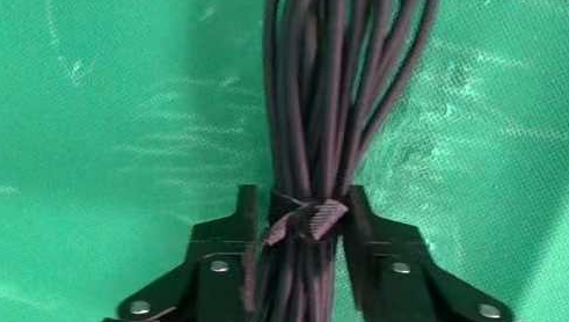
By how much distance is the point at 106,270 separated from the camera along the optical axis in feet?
0.595

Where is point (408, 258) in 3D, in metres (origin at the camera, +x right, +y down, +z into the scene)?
(0.030, 0.024, 0.122)

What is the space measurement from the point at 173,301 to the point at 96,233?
83 mm

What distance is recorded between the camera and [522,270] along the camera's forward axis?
17.3 cm

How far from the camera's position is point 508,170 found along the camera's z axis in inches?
6.55

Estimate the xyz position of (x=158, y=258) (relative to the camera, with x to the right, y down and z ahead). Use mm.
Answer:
(-46, 36, 179)

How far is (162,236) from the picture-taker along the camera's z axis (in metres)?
0.178

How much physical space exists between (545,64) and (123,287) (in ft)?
0.530

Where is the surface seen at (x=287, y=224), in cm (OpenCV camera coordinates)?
(0.1, 1.9, 14.9)

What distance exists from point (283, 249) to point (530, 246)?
0.086 m

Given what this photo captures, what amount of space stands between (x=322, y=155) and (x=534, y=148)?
72 mm

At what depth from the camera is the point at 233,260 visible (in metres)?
0.120

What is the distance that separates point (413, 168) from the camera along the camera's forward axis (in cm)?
16.8

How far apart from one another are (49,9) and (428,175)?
135 mm

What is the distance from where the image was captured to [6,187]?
0.177 m

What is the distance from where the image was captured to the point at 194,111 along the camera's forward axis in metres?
0.169

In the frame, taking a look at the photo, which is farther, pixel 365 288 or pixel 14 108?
pixel 14 108

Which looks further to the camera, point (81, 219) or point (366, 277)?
point (81, 219)

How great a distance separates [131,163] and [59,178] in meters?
0.027

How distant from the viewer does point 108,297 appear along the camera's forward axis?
0.183m

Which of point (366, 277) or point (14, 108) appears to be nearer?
point (366, 277)
